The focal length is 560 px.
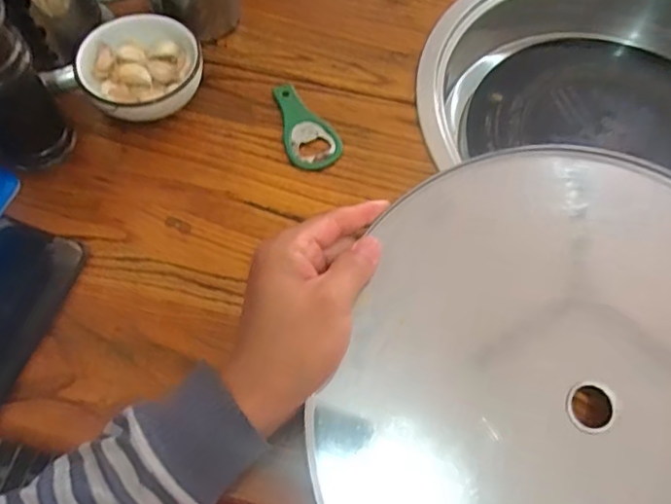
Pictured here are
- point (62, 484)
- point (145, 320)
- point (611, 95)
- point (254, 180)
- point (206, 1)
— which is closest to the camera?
point (62, 484)

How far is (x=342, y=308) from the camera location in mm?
317

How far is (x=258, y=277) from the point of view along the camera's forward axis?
322 mm

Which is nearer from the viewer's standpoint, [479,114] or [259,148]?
[259,148]

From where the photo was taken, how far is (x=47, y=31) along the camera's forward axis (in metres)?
0.460

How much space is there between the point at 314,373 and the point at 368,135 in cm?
23.7

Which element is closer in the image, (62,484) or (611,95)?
(62,484)

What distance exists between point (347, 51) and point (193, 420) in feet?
1.184

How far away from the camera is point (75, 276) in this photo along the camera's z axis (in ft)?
1.317

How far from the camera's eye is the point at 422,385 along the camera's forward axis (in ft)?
1.868

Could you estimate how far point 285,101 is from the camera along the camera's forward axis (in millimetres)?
487

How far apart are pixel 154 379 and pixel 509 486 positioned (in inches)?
13.83

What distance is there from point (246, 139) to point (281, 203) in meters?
0.069

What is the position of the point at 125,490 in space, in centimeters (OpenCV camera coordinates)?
(-10.7, 12.2, 28.4)

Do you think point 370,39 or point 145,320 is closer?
point 145,320

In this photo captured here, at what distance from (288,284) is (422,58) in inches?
11.93

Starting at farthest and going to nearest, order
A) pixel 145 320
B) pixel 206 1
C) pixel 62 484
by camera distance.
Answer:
pixel 206 1
pixel 145 320
pixel 62 484

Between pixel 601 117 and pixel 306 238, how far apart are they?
383mm

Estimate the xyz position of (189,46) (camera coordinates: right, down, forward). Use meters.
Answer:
(-0.121, -0.171, 0.462)

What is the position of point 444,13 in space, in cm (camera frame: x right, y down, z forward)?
(10.7, -23.4, 54.7)

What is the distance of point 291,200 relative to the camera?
1.464 feet

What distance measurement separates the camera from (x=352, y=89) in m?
0.503

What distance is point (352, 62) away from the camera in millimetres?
518
